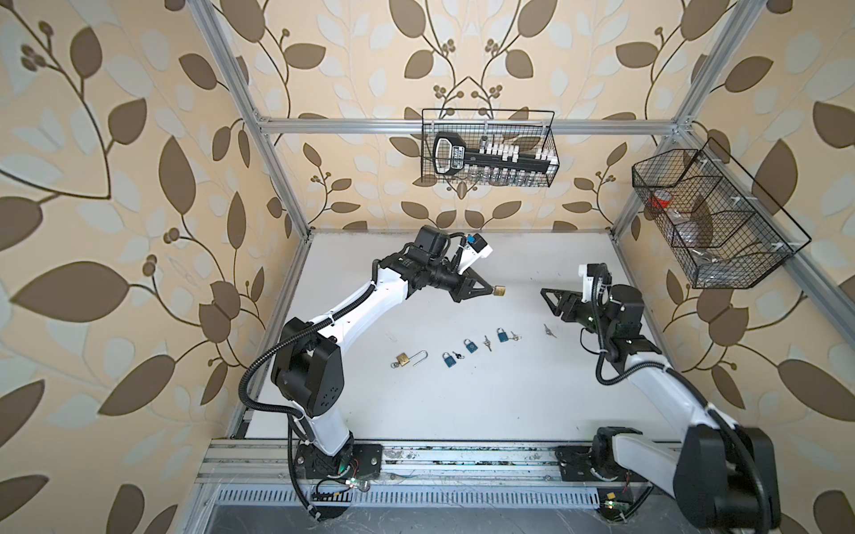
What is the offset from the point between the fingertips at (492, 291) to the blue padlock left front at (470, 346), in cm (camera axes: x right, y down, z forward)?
-3.6, 16.9, 16.6
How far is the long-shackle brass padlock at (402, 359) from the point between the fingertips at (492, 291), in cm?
33.3
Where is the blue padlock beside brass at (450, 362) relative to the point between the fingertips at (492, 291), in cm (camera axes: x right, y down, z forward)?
-9.5, 20.6, 13.9
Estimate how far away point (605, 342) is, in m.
0.64
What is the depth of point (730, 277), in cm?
66.2
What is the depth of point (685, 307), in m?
0.93
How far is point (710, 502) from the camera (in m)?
0.40
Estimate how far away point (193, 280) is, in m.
0.73
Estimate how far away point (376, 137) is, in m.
0.98
